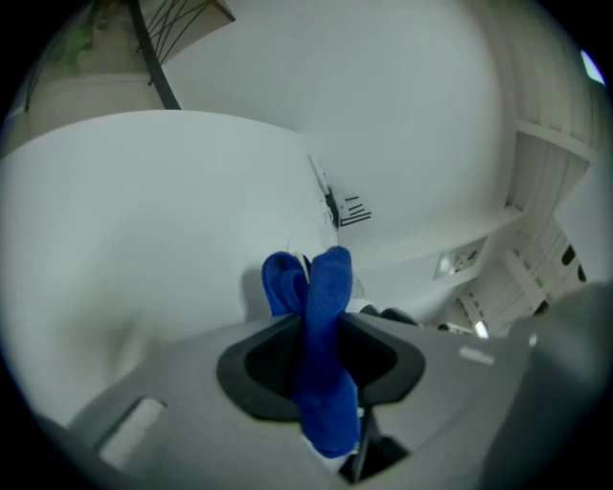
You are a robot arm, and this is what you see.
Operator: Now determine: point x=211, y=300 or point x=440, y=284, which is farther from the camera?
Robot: point x=440, y=284
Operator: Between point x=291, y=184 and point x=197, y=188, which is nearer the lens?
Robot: point x=197, y=188
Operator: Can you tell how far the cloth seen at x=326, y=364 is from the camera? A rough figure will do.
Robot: around 9 centimetres
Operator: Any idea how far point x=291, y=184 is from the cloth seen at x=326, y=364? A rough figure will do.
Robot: around 34 centimetres
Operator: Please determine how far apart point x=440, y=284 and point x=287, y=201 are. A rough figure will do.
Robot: around 195 centimetres
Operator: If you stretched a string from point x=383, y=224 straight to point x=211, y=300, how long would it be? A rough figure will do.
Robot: around 126 centimetres
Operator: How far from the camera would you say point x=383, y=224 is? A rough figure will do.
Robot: around 113 centimetres
